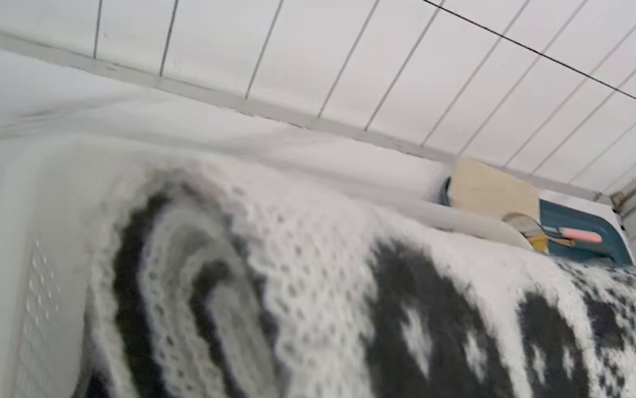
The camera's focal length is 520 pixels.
whats closer to the camera the spot at pixel x=605, y=218 or the spot at pixel x=603, y=286 -> The spot at pixel x=603, y=286.
Seen from the camera, which is farther off, the white basket seen at x=15, y=325 or the spot at pixel x=541, y=114? -> The spot at pixel x=541, y=114.
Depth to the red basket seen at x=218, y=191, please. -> Not in view.
